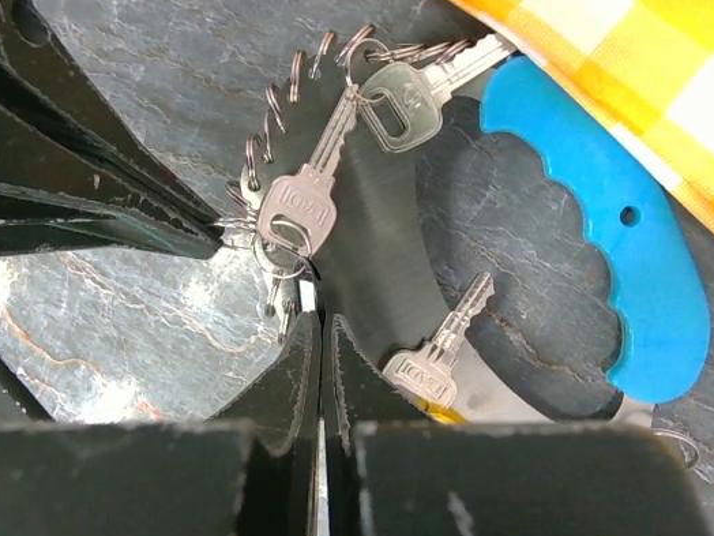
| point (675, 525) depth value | 3.2 centimeters |
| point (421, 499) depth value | 3.2 centimeters |
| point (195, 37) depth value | 19.8 centimeters |
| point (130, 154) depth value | 12.4 centimeters |
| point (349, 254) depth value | 16.3 centimeters |
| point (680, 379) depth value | 17.1 centimeters |
